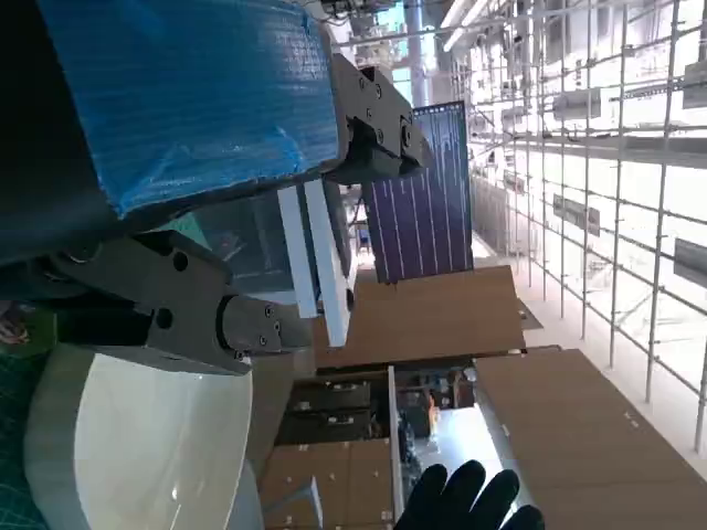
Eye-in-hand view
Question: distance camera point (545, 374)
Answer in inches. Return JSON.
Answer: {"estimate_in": 114.2}

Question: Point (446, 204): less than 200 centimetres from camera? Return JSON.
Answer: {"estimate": true}

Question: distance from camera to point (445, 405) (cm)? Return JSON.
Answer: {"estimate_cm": 322.4}

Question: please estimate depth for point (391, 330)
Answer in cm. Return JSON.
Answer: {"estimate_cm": 379.6}

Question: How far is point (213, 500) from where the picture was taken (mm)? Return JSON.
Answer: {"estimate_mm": 375}

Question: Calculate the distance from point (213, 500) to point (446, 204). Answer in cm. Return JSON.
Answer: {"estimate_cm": 123.0}

